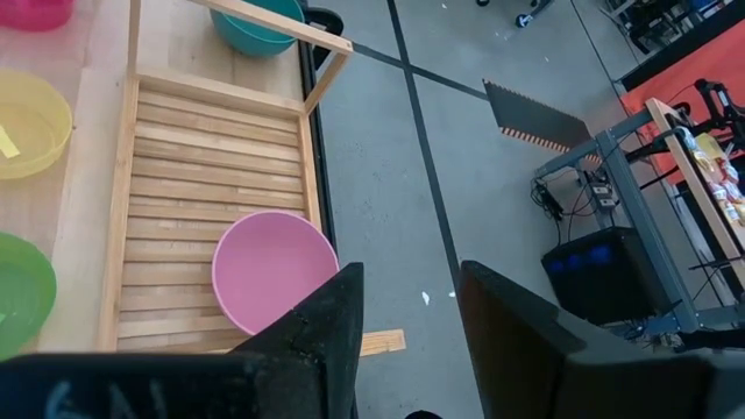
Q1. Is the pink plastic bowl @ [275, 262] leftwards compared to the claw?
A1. Yes

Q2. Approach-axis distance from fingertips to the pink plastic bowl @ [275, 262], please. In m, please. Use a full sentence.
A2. The gripper's remaining advance to be level with the pink plastic bowl @ [275, 262] is 0.331 m.

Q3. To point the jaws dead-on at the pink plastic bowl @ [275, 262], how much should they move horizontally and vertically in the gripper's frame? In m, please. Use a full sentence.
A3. To center the pink plastic bowl @ [275, 262] on the tool axis, the gripper moves 0.136 m left and 0.172 m down.

